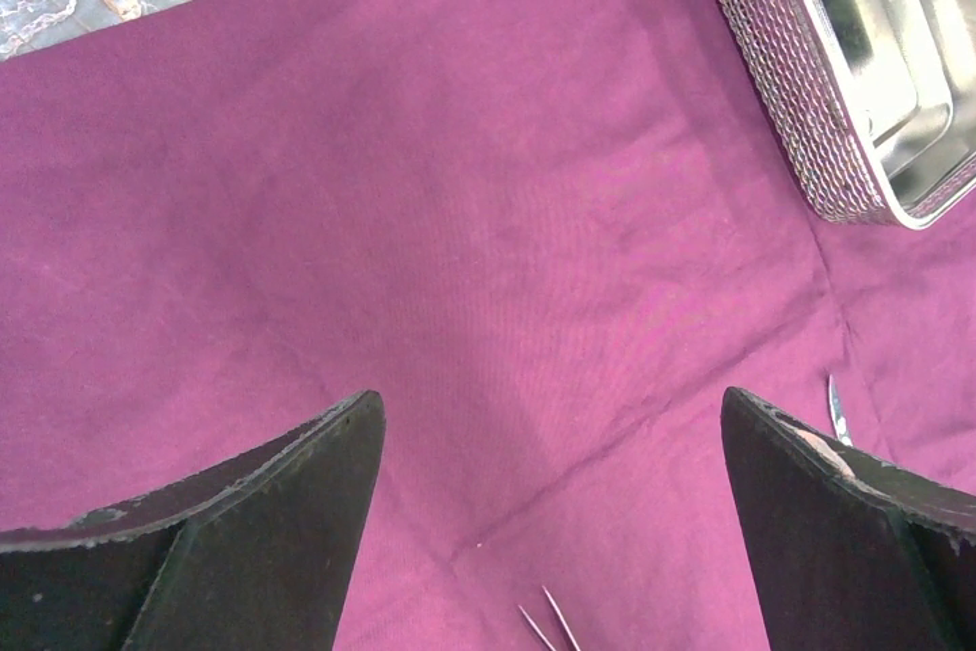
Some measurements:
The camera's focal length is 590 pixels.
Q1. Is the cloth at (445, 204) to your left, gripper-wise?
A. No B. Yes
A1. B

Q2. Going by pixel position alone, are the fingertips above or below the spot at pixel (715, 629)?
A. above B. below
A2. A

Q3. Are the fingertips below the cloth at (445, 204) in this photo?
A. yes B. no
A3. A

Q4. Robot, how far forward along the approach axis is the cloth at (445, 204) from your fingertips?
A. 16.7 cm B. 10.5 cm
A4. A

